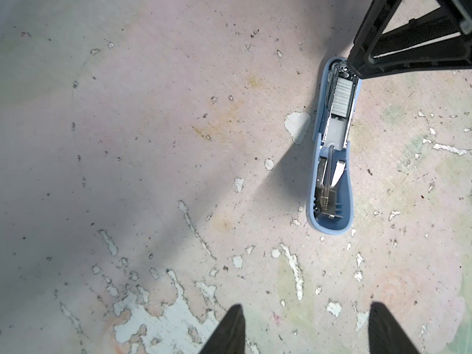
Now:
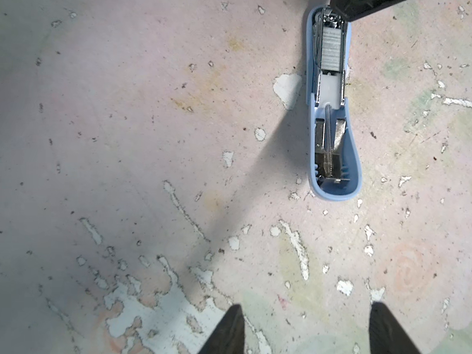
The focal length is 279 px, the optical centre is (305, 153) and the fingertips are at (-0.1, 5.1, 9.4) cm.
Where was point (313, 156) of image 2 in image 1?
[313, 190]
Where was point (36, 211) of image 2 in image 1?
[59, 221]
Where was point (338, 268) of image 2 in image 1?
[330, 290]
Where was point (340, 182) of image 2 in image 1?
[334, 217]
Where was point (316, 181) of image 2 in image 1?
[313, 213]
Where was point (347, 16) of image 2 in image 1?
[360, 74]
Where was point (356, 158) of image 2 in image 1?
[350, 196]
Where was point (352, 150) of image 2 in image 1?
[348, 188]
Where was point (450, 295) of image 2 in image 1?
[428, 321]
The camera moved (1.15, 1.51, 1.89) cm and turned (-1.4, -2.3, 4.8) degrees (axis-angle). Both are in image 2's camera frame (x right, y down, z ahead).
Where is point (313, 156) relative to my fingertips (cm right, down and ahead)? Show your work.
Match in image 1: (313, 190)
Lens distortion: small, but non-square pixels can throw off triangulation
Depth ~ 15.3 cm
Right of the camera = (x - centre x) * depth / focal length = (313 - 305) * 15.3 / 279 = 0.4 cm
Down from the camera = (y - centre y) * depth / focal length = (156 - 153) * 15.3 / 279 = 0.2 cm
From the fingertips = (right, down, depth) - fingertips = (0.4, 0.2, 15.3) - (-0.1, 5.1, 9.4) = (0.5, -4.9, 5.9) cm
Would the fingertips close on that exact spot? no
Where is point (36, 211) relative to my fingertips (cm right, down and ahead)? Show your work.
Match in image 1: (59, 221)
Lens distortion: small
Without the rotation = (59, 221) rotated by (1.4, 2.3, -4.8) degrees = (86, 231)
Disparity in x = 86 - 36 = 50 px
Pixels from centre = 86 - 305 = -219 px
Depth = (focal length * move right - pixels from centre * move ahead) / disparity = (279 * 1.15 - (-219) * 1.89) / 50 = (320.85 - (-413.91)) / 50 = 734.76 / 50 = 14.7 cm
Right of the camera ~ -14.2 cm
Down from the camera ~ 2.8 cm
From the fingertips = (right, down, depth) - fingertips = (-14.2, 2.8, 14.7) - (-0.1, 5.1, 9.4) = (-14.1, -2.3, 5.3) cm
Would the fingertips close on that exact spot? no
